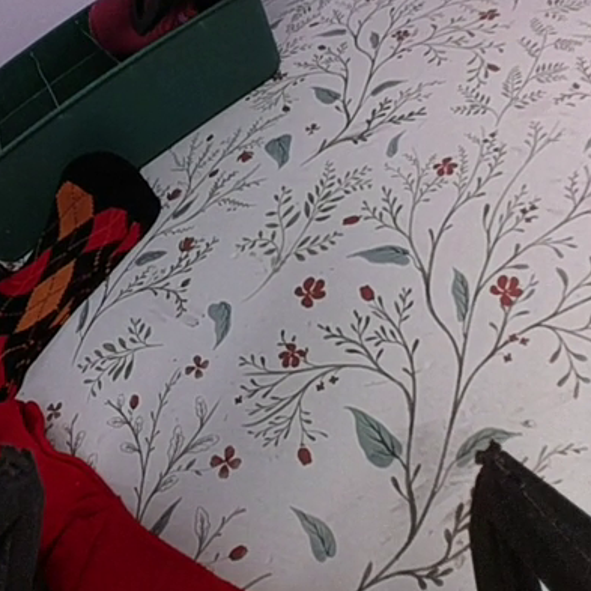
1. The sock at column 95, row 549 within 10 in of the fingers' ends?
yes
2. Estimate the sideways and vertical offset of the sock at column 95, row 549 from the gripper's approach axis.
2.6 in to the left, 4.5 in down
